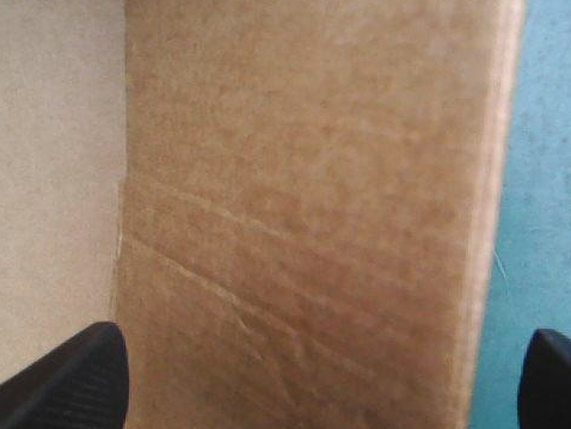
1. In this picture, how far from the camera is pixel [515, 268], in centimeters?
That's 18 centimeters.
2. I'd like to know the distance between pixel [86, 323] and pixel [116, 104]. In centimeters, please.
approx 8 centimeters
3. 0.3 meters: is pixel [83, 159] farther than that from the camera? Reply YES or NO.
NO
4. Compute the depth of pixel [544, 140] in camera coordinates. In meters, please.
Somewhere near 0.17 meters.
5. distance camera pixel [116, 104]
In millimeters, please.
About 191 millimeters.
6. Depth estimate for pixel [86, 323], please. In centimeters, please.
Somewhere near 21 centimeters.
